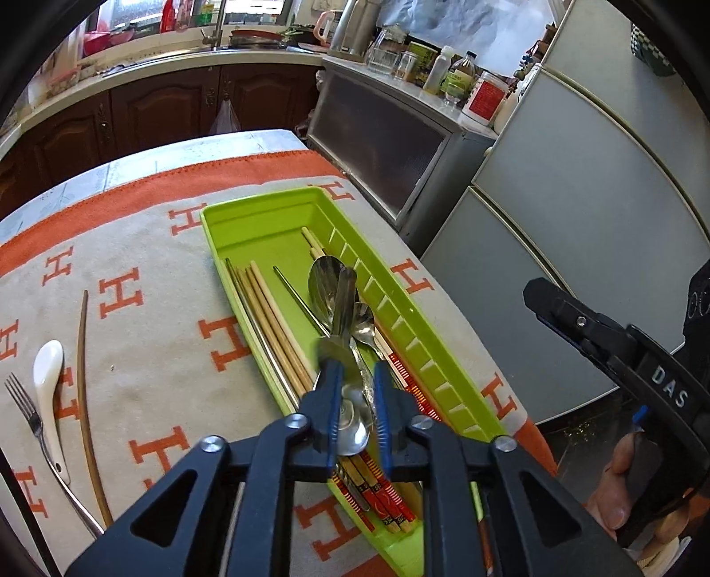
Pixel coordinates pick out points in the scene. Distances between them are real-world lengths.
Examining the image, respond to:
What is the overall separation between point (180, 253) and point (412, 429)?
9.55 inches

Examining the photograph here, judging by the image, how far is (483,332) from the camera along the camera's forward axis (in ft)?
2.034

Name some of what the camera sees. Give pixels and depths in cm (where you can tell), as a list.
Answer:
- green tray (395, 287): 20.7 cm
- metal spoon (351, 422)
- tabletop cloth (147, 355): 15.9 cm

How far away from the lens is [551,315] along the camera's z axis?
0.374 feet

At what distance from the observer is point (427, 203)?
0.636 metres

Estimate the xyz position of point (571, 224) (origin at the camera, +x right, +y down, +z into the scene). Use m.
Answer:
(0.406, -0.141, 0.372)

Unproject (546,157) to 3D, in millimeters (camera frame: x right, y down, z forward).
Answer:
(361, -268, 362)

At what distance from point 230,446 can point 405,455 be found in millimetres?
53

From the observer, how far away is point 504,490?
0.156 feet

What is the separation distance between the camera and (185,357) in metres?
0.170

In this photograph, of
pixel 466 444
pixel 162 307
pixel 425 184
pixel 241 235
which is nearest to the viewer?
pixel 466 444

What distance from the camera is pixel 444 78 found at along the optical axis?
604 mm

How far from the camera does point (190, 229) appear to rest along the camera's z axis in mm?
234

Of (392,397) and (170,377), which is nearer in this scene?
(392,397)

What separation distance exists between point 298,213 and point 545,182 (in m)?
0.458

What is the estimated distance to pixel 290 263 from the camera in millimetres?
244

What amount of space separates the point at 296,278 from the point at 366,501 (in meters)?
0.186

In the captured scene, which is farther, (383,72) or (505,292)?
(383,72)
